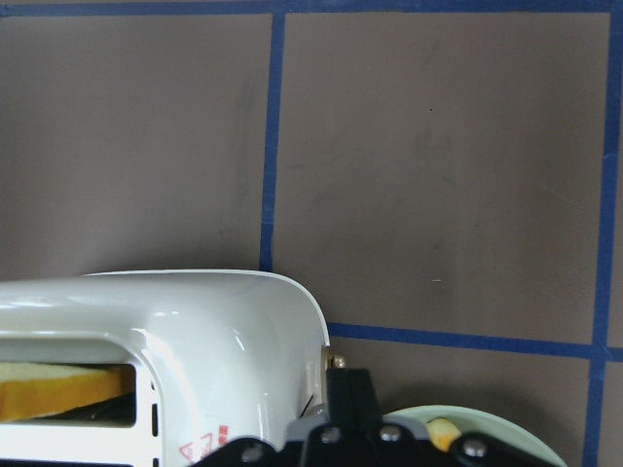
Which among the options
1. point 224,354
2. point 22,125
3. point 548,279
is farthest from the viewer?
point 22,125

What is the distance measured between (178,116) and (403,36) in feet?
0.595

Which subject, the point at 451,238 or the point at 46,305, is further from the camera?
the point at 451,238

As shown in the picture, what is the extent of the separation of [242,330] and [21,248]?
11.10 inches

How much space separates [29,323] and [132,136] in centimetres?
20.2

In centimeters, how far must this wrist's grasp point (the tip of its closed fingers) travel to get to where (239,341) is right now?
5.2

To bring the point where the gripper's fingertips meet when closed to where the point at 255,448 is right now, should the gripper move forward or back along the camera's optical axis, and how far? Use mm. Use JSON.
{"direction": "back", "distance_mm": 56}

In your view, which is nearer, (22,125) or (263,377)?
(263,377)

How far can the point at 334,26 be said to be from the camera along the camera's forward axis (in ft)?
1.101

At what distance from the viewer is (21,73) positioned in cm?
37.0

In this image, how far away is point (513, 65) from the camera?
1.048 feet

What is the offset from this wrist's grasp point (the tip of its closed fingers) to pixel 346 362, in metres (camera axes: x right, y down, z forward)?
(0.011, 0.039, 0.178)

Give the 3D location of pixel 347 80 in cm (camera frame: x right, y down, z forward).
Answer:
(2.2, -11.2, 33.5)

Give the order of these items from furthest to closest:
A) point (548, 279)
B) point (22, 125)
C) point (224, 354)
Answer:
point (22, 125), point (548, 279), point (224, 354)

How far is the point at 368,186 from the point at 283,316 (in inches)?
5.44

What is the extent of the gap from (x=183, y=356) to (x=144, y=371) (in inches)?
0.80

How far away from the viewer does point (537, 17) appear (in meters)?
0.317

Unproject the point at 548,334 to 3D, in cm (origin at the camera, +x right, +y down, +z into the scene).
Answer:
(16.4, 7.4, 31.9)

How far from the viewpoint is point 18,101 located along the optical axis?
1.215 feet

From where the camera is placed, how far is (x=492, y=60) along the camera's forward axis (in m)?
0.321

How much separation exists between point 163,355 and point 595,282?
0.951 ft

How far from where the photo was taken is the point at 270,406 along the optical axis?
183 mm

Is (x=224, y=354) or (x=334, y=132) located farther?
(x=334, y=132)

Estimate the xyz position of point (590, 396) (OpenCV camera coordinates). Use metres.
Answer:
(0.193, 0.117, 0.316)

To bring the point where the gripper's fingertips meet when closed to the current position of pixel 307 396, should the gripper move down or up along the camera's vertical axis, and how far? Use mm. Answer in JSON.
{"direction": "down", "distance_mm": 21}

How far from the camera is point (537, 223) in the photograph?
31.9cm

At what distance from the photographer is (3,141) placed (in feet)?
1.223
